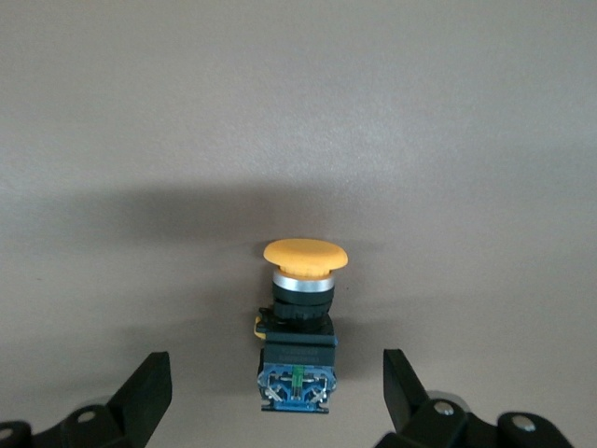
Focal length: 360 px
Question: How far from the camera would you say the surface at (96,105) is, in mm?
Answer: about 171 millimetres

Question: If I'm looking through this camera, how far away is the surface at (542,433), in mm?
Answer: about 91 millimetres

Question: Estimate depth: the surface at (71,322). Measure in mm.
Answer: about 182 millimetres

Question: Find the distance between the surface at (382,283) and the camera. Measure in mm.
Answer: about 190 millimetres

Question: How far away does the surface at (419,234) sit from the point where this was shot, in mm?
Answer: about 189 millimetres

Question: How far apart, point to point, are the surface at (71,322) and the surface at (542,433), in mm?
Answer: about 200 millimetres

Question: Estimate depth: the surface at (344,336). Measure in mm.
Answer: about 193 millimetres

